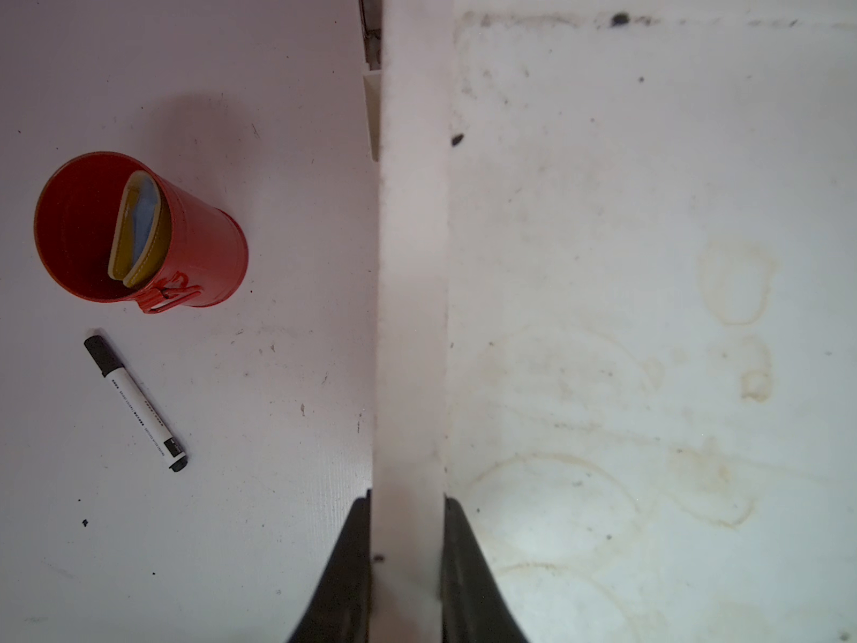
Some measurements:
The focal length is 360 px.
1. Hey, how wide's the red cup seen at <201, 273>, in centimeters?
I'd estimate 8.8cm.
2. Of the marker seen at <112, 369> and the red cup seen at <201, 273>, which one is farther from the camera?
The marker, by depth.
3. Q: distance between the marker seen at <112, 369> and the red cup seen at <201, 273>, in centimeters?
Somewhere around 15.8cm.
